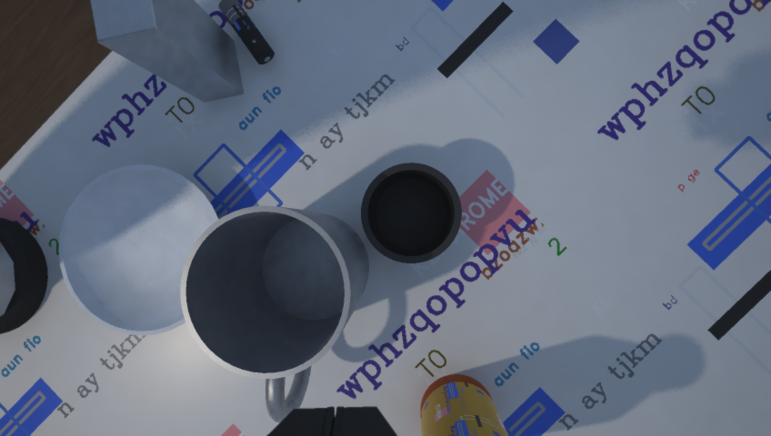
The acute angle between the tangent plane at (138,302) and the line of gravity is 50 degrees.
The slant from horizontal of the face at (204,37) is 90 degrees.
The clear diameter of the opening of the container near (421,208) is 5 cm.
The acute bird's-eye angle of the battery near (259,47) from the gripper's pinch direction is 56 degrees.
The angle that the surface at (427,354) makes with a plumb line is 90 degrees.
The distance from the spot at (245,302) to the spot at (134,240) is 12 cm.
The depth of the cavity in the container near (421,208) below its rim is 5 cm.
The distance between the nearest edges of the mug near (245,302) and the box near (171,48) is 10 cm.
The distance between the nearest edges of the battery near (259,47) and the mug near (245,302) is 11 cm.
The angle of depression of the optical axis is 87 degrees.
